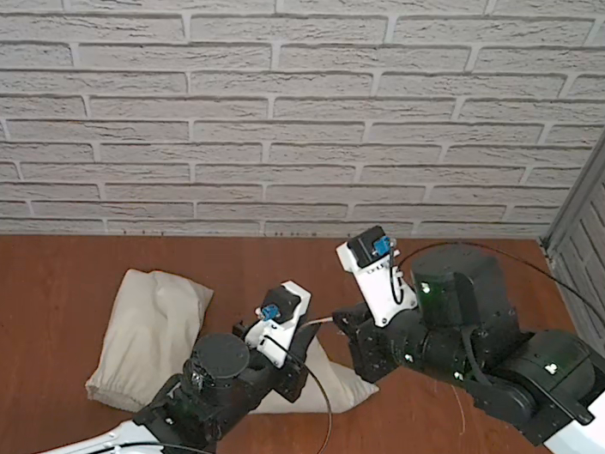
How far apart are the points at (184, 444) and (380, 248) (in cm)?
27.4
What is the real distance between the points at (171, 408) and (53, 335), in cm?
48.9
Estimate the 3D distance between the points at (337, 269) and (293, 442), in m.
0.413
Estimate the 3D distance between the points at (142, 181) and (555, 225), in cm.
81.4
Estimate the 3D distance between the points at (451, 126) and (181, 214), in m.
0.519
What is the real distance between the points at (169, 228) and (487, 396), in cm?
85.7
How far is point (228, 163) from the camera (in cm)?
113.3
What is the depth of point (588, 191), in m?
1.140
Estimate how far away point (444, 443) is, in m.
0.954
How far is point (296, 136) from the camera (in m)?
1.093
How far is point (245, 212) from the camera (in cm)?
122.5
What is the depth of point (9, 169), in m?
1.145
